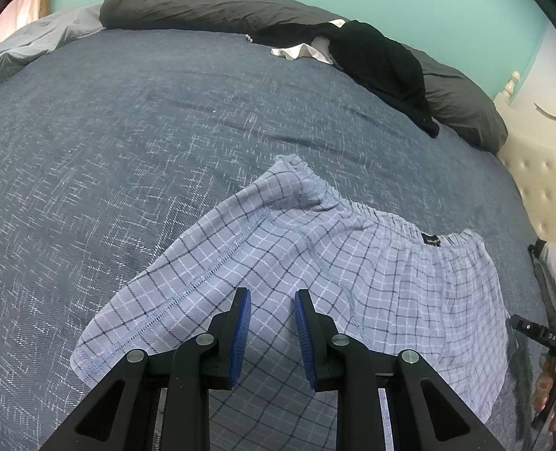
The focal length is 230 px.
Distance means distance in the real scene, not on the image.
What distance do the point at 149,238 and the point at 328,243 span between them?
4.88 inches

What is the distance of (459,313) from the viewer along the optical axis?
0.174 metres

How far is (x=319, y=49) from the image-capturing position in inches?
22.09

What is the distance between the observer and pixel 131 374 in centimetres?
5.2

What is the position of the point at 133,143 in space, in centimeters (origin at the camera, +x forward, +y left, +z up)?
(17.4, 13.0, 7.5)

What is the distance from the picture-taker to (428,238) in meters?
0.210

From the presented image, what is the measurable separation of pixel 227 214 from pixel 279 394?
0.376 feet

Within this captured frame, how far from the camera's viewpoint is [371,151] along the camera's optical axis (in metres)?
0.297

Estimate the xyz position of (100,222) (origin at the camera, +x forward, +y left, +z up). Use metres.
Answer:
(0.126, 0.120, 0.003)

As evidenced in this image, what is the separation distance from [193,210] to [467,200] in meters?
0.484

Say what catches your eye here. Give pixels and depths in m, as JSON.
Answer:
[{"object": "dark blue bedspread", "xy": [119, 144], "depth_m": 0.168}]

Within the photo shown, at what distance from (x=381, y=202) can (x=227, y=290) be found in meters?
0.183

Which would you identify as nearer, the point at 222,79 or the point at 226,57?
the point at 222,79

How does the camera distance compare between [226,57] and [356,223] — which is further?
[226,57]

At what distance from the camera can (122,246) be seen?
123mm

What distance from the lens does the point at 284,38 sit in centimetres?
52.5

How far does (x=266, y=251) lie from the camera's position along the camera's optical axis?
147 millimetres

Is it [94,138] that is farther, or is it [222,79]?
[222,79]
